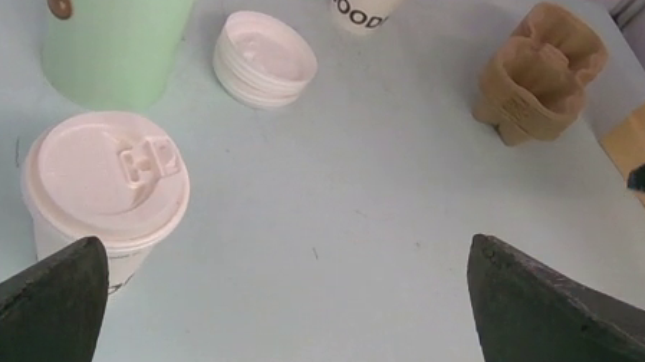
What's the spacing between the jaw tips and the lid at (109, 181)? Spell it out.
eight inches

